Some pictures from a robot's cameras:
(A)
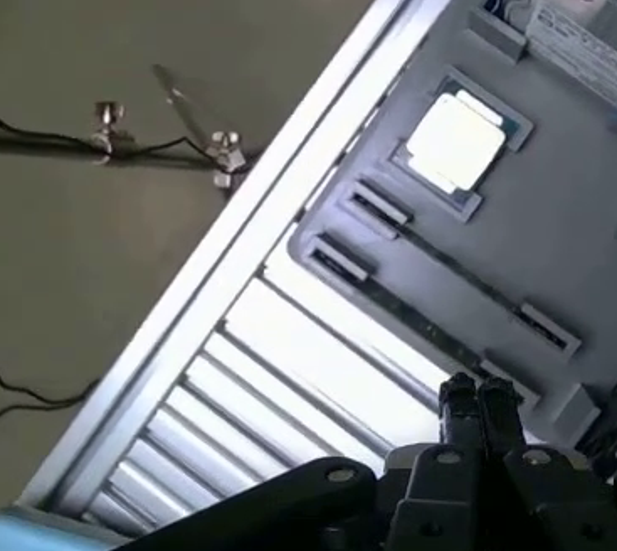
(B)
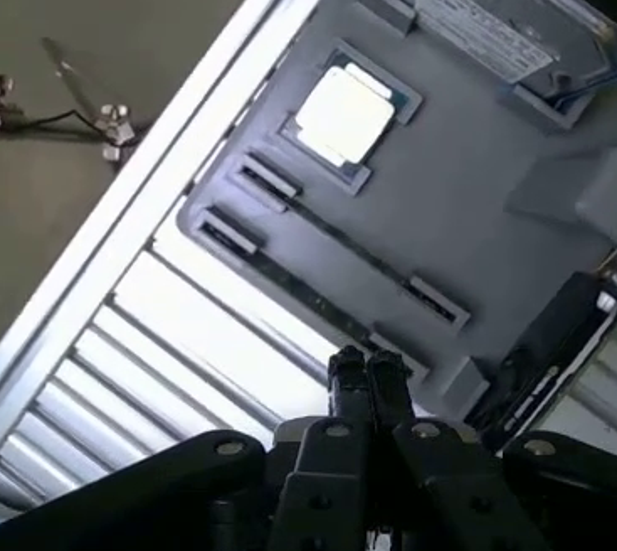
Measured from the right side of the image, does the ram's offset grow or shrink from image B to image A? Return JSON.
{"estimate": "shrink"}

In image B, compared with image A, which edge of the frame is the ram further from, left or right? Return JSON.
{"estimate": "right"}

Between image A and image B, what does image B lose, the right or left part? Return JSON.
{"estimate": "left"}

